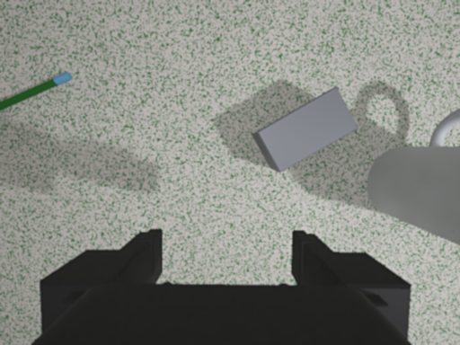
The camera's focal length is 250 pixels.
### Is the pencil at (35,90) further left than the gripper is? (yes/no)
yes

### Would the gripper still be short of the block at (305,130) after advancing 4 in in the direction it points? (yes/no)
no

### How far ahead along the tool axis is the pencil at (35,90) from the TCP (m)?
0.106 m

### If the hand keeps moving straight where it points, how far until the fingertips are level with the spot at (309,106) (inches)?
2.7 in

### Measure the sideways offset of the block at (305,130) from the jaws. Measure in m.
0.062 m right

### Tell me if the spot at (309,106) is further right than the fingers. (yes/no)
yes

